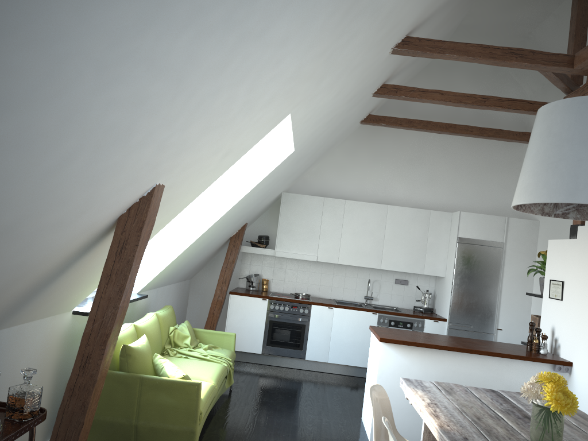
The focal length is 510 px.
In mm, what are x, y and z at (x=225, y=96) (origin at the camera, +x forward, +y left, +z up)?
(2477, 334, 605)

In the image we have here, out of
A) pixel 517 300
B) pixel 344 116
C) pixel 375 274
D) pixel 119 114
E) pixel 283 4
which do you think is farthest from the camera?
pixel 375 274

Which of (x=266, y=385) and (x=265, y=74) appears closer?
(x=265, y=74)

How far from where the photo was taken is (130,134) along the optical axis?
6.69ft

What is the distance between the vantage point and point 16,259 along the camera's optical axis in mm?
2208

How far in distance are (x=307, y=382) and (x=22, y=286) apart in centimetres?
428

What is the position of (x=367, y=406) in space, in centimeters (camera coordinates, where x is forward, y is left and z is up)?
(482, -69, -176)

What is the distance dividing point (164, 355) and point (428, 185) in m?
4.62

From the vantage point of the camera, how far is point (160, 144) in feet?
7.78

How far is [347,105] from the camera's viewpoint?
5.31 meters

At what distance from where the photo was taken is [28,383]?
89.1 inches

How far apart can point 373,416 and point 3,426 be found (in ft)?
6.39

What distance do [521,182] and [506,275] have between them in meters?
4.66

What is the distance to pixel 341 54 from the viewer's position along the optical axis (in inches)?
137

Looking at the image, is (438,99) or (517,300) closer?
(438,99)

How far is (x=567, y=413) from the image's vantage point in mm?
2374

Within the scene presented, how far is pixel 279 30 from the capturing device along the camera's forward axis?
2312mm

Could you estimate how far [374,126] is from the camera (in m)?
7.67

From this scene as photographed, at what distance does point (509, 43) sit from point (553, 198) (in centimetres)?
557

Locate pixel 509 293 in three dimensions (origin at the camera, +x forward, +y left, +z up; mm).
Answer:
(6756, -2853, -971)

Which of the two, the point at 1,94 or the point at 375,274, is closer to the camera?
the point at 1,94

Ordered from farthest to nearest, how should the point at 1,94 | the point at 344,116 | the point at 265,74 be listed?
the point at 344,116
the point at 265,74
the point at 1,94

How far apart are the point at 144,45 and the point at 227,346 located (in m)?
4.37
